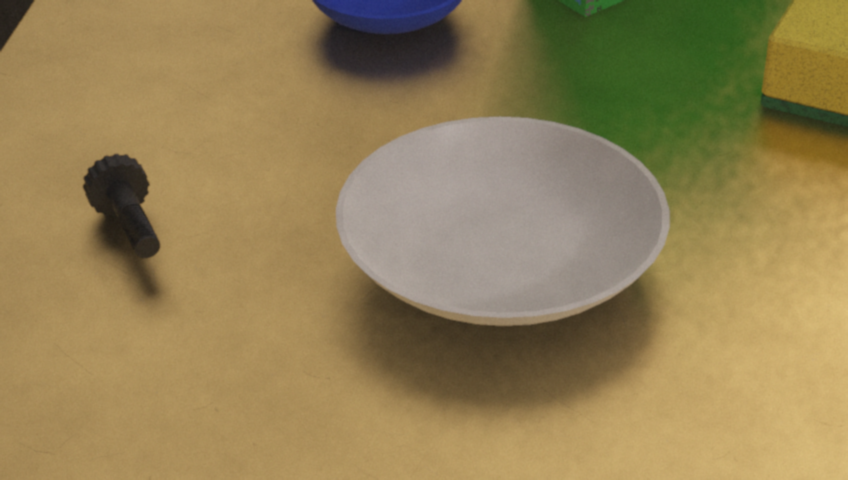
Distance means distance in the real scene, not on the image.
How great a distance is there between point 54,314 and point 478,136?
208 millimetres

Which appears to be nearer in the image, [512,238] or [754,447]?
[754,447]

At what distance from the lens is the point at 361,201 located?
734mm

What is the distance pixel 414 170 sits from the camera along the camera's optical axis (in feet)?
2.492

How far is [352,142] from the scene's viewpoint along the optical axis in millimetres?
809

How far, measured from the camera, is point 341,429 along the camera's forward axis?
65.3 cm

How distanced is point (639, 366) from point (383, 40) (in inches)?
11.03

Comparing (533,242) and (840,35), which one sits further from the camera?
(840,35)

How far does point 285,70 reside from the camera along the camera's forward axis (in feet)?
2.826

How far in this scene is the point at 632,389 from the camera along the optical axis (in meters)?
0.668

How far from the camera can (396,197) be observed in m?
0.750

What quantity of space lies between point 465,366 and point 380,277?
0.165ft

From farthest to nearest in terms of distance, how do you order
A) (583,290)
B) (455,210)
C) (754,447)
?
(455,210), (583,290), (754,447)

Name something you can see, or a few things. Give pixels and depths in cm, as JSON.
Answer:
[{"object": "bolt", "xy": [123, 199], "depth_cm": 74.1}]

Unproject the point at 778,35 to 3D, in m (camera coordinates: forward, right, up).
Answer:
(0.804, 0.171, 0.099)

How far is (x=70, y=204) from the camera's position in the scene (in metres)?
0.772

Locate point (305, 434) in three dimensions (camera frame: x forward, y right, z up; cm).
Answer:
(65.1, -4.6, -7.6)

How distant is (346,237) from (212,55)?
21.2 centimetres
